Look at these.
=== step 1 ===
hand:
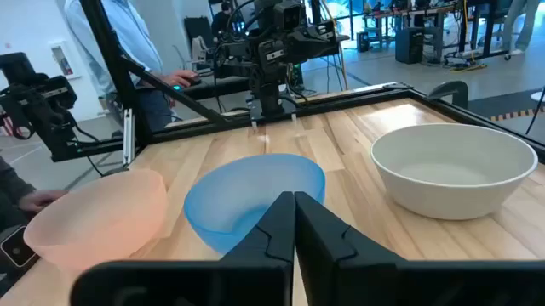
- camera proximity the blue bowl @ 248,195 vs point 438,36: blue bowl @ 248,195
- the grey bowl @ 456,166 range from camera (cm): 39.9
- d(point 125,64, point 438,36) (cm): 432.4
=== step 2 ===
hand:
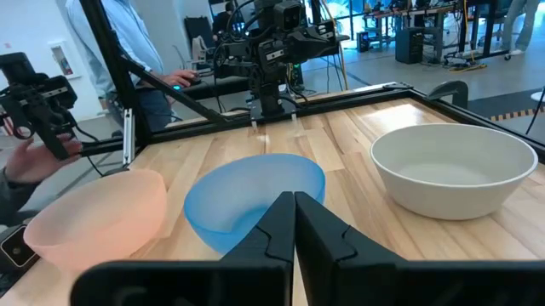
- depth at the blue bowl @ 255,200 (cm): 37.8
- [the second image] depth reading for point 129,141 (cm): 67.5
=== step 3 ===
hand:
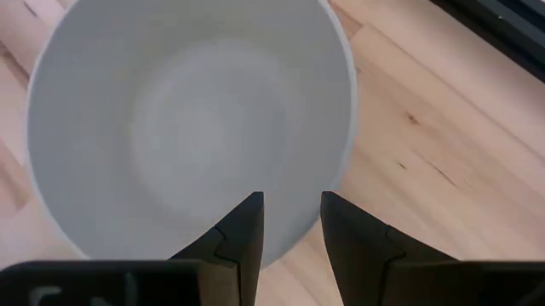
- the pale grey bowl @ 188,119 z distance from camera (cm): 20.1
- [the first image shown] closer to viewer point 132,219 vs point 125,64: point 132,219
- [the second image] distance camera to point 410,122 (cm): 57.0
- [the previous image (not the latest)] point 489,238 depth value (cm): 28.0
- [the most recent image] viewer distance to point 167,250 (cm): 16.5
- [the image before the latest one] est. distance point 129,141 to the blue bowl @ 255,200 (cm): 45.0
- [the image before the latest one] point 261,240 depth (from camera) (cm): 6.7
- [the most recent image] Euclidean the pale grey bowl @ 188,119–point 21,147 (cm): 15.5
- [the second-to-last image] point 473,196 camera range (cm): 27.6
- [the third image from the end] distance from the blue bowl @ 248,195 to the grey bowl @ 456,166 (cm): 30.4
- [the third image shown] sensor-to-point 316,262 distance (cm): 17.6
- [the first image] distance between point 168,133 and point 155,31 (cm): 437.8
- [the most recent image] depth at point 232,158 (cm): 19.2
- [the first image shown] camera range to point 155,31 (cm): 438.1
